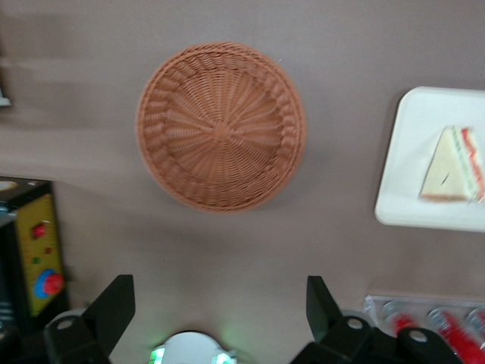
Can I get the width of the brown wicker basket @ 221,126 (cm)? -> 28.7 centimetres.
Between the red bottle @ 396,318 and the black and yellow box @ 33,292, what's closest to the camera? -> The black and yellow box.
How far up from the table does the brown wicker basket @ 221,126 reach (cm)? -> 6.0 centimetres.
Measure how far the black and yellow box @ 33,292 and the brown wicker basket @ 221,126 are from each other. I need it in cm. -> 48.4 centimetres.
